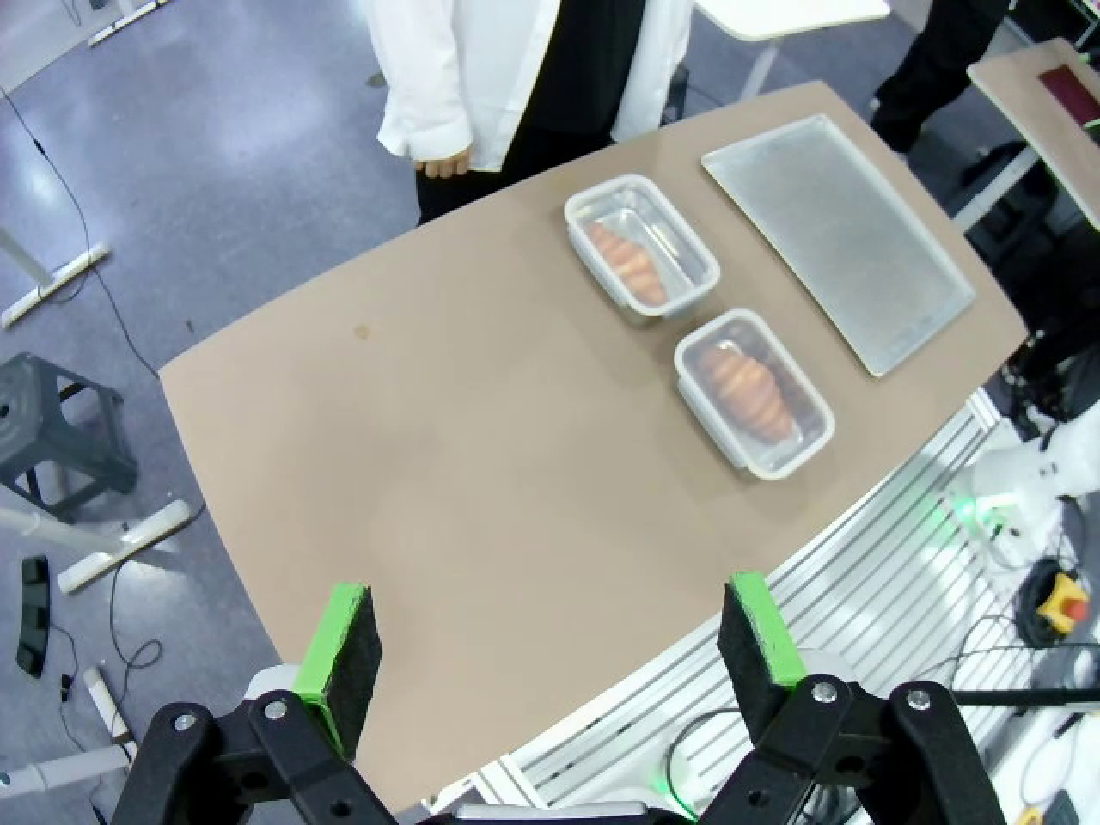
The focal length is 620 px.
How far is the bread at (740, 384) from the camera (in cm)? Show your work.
True size: about 14.3 cm
Endpoints: (706, 350), (790, 434)
Size in the image = sqrt((790 - 706)^2 + (434 - 350)^2) = 119 px
Distance from the camera = focal length * true size / size in the image = 620 * 14.3 / 119 = 74.5 cm
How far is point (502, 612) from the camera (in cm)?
63.6
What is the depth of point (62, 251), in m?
1.638
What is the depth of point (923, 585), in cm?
83.1
